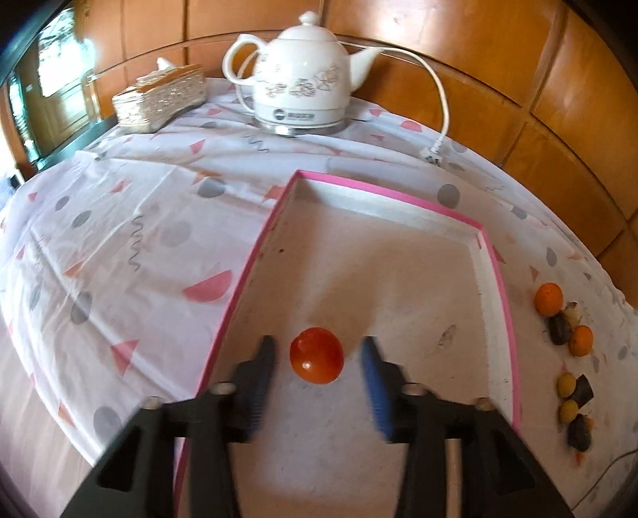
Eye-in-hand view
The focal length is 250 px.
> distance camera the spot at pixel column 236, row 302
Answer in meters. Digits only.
0.129
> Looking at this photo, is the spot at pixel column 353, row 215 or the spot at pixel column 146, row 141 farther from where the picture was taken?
spot at pixel column 146, row 141
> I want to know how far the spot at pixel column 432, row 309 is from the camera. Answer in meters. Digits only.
0.170
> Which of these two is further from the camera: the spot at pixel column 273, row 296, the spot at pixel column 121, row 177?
spot at pixel column 121, row 177
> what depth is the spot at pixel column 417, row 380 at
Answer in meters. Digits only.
0.139
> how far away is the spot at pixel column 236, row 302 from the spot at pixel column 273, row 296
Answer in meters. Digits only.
0.036
